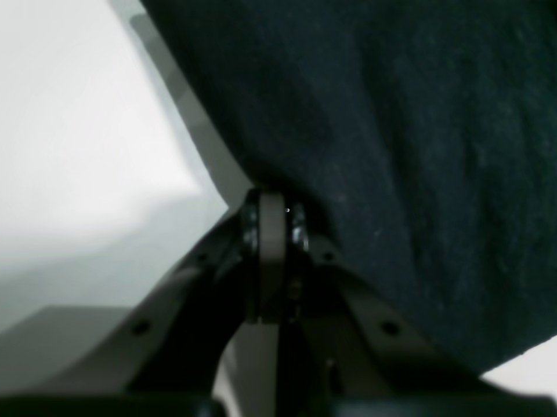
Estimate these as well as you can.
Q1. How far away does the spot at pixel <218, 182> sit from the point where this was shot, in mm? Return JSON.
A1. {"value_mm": 118}

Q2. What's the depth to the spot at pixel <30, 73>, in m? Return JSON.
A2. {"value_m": 0.100}

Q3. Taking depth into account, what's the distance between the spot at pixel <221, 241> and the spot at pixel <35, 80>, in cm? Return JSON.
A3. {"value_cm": 8.2}

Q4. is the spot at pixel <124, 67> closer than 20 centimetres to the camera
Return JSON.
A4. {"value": true}

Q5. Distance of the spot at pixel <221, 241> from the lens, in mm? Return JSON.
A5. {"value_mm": 93}

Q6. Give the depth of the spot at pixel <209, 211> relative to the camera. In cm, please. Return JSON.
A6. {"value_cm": 11.7}

